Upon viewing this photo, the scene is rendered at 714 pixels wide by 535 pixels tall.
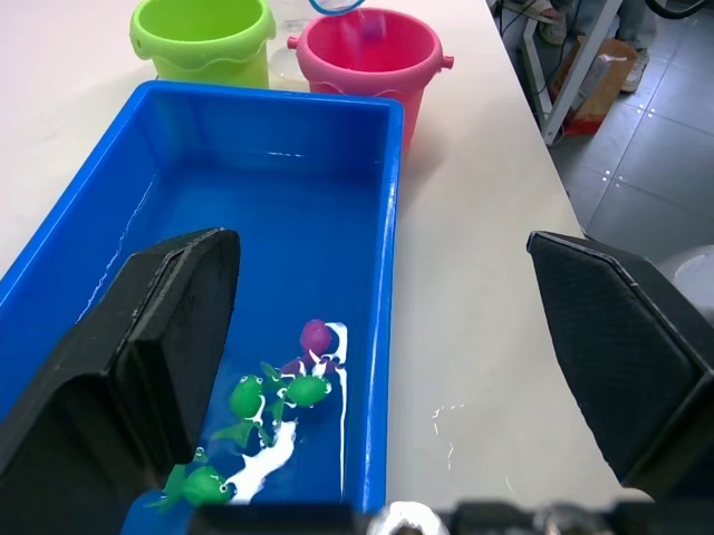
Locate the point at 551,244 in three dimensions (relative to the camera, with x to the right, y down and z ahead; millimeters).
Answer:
(40, -5, 90)

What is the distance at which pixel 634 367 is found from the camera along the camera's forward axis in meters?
0.066

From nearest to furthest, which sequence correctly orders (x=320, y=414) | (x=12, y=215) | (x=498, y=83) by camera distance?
(x=320, y=414)
(x=12, y=215)
(x=498, y=83)

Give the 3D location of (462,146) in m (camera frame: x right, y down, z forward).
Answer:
(0.096, -0.111, 0.404)

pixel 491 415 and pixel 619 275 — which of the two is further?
pixel 491 415

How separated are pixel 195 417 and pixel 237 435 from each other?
16.4cm

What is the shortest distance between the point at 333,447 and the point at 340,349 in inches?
2.12

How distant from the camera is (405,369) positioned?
0.263 m

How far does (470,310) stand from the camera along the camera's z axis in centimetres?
29.4

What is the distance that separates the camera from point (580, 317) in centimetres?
8.0

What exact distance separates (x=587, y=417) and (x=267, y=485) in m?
0.174

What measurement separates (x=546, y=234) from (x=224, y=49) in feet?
1.030

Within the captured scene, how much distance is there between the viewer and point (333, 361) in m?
0.247

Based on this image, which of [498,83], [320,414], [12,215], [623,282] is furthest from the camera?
[498,83]

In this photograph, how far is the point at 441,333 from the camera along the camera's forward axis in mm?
281

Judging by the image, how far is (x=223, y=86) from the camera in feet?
1.032

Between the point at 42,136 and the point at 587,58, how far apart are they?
1349mm

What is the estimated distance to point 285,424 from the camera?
0.738ft

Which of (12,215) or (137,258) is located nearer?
(137,258)

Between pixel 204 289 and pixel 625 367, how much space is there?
0.069 meters

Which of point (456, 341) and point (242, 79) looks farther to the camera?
point (242, 79)

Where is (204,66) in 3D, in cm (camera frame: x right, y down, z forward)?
(-11.6, -15.1, 32.7)

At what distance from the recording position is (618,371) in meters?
0.069
